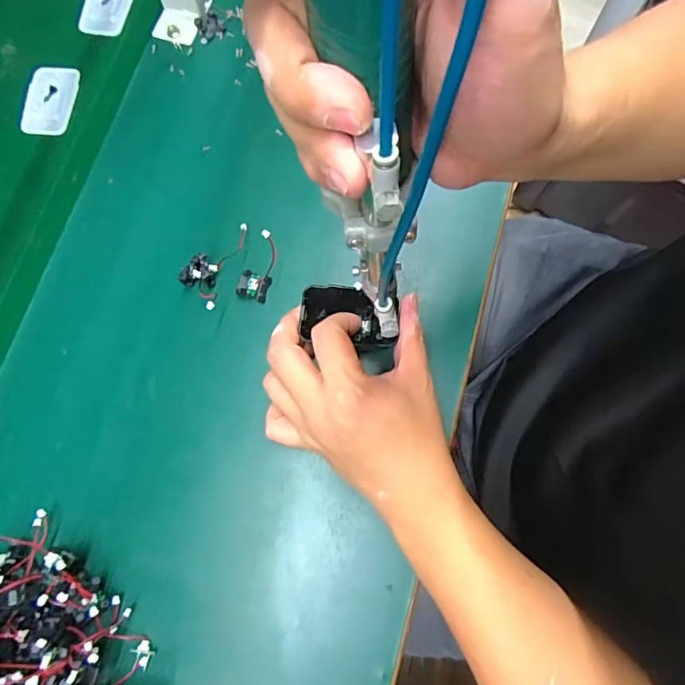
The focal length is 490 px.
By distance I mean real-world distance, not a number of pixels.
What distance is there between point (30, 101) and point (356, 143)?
0.41 meters

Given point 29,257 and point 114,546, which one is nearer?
point 114,546

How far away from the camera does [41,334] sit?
0.38 meters

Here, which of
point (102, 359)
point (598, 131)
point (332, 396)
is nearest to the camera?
point (598, 131)

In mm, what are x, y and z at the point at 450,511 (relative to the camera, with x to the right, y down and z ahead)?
(67, 105, 304)

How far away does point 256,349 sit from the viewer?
0.39 meters

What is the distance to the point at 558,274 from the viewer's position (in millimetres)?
488

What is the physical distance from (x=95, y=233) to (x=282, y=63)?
305mm

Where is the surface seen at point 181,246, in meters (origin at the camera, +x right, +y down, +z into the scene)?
(-0.130, -0.077, 0.398)

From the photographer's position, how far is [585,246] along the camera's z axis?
497mm

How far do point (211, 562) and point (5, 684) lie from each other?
0.434 ft

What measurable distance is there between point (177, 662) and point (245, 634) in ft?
0.16

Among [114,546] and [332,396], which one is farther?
[114,546]

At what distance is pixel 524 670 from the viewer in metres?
0.28

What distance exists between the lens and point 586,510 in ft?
0.98

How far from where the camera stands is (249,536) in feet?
1.14

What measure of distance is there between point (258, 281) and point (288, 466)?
14.3 centimetres

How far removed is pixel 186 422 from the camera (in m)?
0.36

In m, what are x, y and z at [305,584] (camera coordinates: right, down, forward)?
(-0.026, 0.169, 0.343)

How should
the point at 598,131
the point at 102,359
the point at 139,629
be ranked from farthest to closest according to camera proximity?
the point at 102,359
the point at 139,629
the point at 598,131

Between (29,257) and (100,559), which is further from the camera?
(29,257)

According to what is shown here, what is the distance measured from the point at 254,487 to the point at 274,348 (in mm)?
106

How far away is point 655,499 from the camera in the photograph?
9.53 inches
